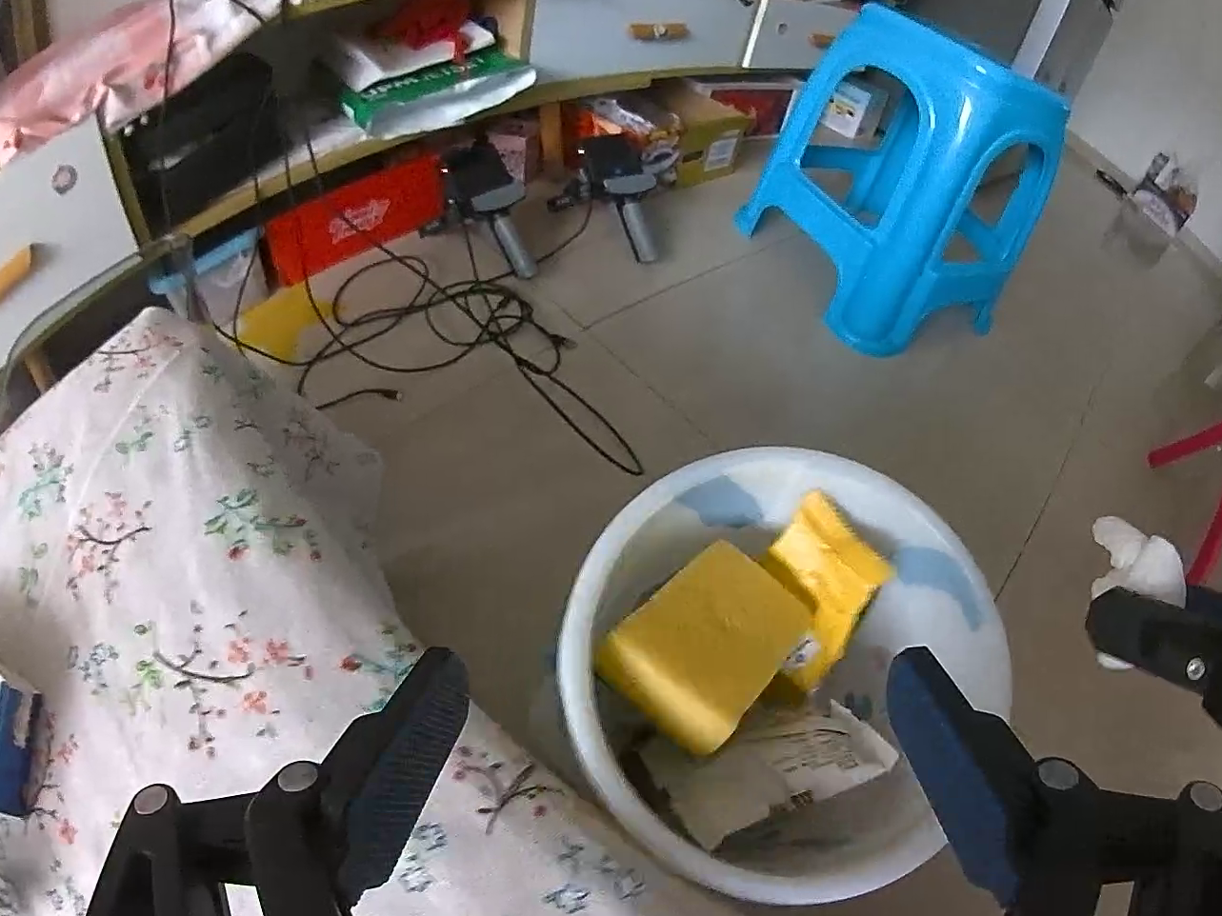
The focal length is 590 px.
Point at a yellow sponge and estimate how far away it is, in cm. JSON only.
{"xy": [701, 650], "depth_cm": 22.1}
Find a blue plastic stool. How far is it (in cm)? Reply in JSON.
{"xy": [966, 109], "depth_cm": 54.2}
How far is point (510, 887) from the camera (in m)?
0.137
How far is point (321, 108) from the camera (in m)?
0.507
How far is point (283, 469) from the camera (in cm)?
20.2
